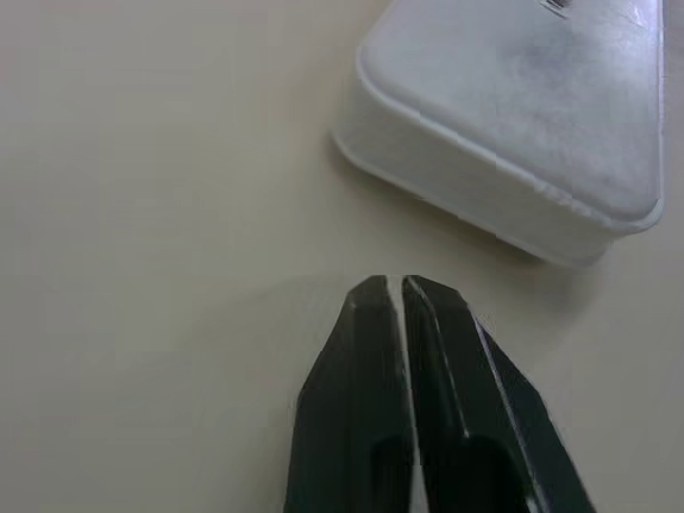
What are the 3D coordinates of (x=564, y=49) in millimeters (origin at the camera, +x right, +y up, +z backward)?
(64, 60, -133)

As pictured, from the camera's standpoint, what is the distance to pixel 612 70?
137 millimetres

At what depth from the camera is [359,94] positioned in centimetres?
11.5

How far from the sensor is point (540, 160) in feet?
0.36

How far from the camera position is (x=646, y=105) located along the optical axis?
13.5cm

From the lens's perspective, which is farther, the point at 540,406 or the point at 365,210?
the point at 365,210

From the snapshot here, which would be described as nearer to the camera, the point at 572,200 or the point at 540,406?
the point at 540,406

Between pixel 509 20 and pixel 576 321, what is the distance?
89mm

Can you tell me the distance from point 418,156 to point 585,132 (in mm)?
45

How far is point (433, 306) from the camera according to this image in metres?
0.08

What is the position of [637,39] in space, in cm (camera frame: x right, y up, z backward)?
(9.6, 7.0, -15.0)

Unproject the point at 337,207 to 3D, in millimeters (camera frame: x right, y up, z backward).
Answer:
(-1, 13, -128)

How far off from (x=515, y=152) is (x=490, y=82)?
0.02 meters

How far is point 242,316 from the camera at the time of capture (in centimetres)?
10.6

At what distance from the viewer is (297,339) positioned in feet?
0.35

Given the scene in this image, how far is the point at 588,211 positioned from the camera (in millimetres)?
113

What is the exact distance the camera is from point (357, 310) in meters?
0.08

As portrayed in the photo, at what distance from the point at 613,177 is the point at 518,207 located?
0.081 ft

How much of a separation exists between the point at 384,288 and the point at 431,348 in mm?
19

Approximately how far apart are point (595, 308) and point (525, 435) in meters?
0.10
